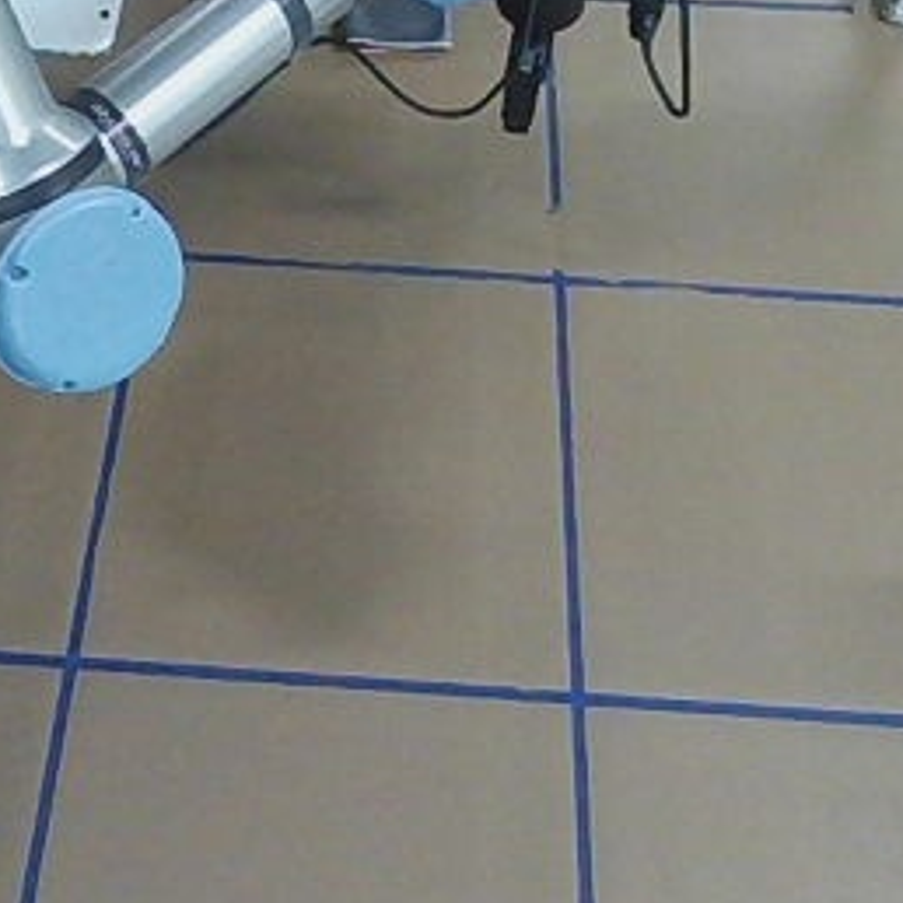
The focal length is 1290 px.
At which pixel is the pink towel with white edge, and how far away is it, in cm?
(390, 15), 143.0 cm
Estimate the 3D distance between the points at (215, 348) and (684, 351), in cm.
43.2
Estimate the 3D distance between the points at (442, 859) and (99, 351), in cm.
48.7
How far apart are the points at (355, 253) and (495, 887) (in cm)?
57.8
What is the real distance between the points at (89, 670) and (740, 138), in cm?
83.9
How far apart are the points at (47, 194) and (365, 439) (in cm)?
52.4
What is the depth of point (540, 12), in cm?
102.7
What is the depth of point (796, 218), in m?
1.284
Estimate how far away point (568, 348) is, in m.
1.193
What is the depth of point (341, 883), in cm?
92.9
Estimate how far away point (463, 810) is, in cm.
95.9
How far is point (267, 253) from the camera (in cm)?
125.3
